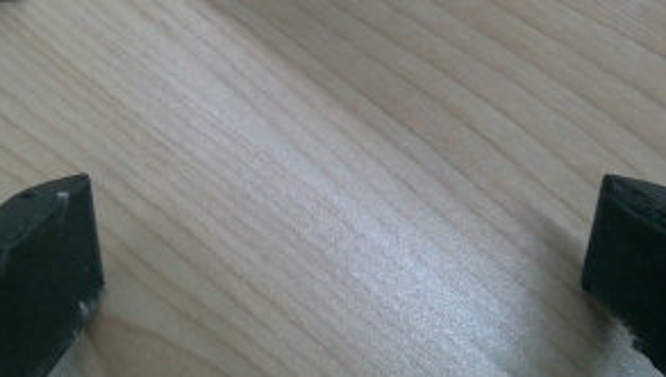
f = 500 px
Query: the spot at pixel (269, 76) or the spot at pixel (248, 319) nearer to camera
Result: the spot at pixel (248, 319)
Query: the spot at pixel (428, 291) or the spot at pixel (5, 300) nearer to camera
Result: the spot at pixel (5, 300)
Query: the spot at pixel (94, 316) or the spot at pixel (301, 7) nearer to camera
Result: the spot at pixel (94, 316)
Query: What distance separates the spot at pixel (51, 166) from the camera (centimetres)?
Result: 10.4 cm
